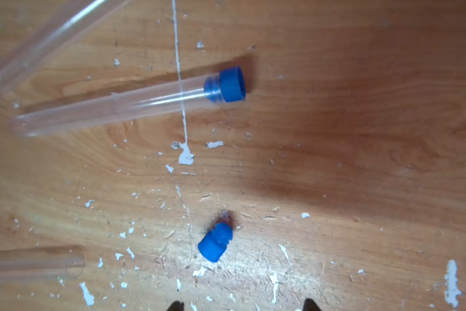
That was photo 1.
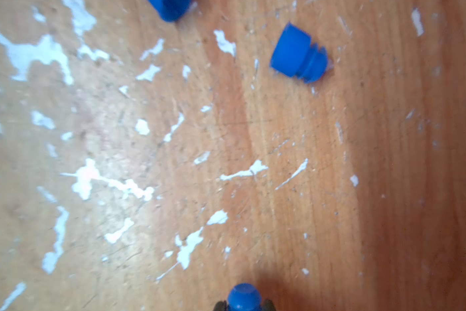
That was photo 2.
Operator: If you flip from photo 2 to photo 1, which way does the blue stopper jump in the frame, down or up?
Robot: Down.
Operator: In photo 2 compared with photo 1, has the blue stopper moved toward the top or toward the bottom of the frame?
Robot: Toward the top.
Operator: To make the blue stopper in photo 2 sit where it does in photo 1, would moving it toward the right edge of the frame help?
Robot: No.
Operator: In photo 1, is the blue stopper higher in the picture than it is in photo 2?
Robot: No.
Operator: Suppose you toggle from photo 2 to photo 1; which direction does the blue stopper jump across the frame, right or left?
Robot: Left.
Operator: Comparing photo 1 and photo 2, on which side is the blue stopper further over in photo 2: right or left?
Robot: Right.
